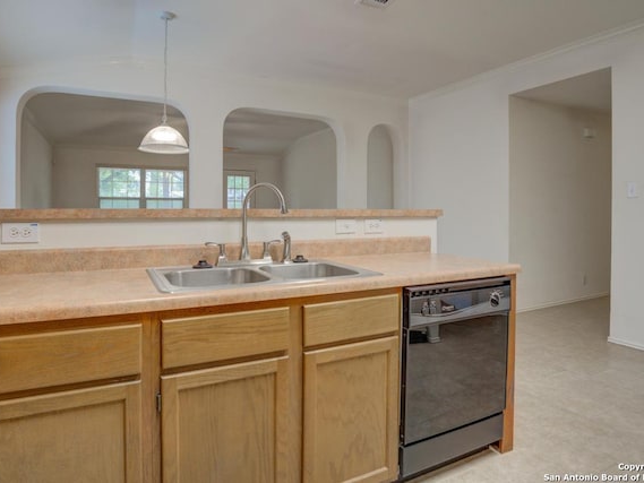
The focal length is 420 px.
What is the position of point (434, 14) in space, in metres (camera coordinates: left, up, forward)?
(-0.83, 1.68, 3.10)

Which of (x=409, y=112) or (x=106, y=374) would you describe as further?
(x=409, y=112)

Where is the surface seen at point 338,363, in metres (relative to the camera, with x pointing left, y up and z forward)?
(-0.06, -0.41, 1.42)

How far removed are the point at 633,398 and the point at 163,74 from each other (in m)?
4.57

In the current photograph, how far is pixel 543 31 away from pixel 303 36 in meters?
1.94

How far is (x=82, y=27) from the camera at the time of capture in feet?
10.7

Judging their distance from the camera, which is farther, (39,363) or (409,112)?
(409,112)

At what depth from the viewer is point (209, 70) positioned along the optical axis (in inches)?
171

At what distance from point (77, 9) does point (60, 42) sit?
0.66 m

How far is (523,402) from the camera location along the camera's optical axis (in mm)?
2328

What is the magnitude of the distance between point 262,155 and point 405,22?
6.92 m

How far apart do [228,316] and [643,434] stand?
2058 millimetres

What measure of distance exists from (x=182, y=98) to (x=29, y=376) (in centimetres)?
376

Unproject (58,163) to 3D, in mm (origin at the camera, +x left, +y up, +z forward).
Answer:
(5030, 1490, 8087)

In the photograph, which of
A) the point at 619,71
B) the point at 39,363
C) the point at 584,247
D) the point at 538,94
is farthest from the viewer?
the point at 584,247

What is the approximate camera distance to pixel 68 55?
12.4 feet

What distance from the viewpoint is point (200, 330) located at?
120 centimetres

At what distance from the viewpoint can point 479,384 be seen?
5.63 ft

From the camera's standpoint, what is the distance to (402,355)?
153 cm

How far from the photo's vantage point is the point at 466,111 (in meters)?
4.69

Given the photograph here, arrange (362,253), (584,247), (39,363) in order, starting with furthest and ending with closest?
(584,247), (362,253), (39,363)

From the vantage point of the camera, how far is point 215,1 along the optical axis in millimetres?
2935

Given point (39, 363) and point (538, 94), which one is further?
point (538, 94)
